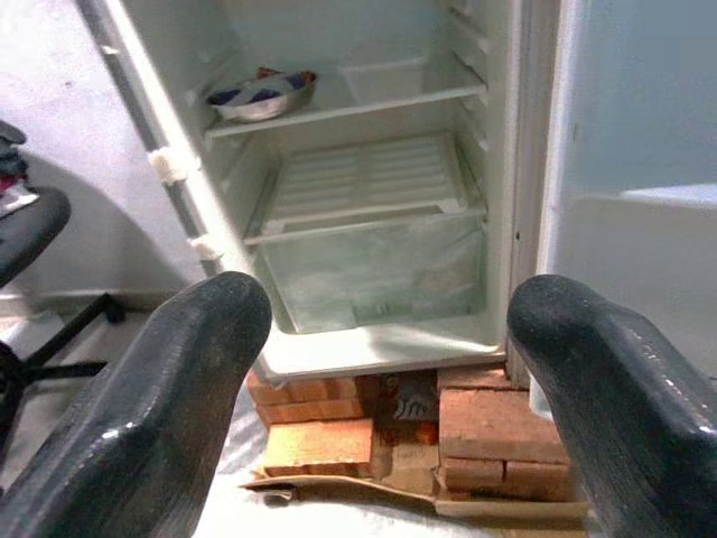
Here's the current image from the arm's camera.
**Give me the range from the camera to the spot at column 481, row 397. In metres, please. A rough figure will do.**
Around 0.76 metres

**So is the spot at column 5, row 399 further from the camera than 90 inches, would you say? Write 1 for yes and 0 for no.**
0

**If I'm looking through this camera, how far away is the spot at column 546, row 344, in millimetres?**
Around 89 millimetres

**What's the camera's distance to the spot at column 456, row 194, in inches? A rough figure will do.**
Around 27 inches

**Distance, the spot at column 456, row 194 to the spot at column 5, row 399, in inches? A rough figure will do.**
Around 46 inches

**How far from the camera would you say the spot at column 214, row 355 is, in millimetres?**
Around 75 millimetres

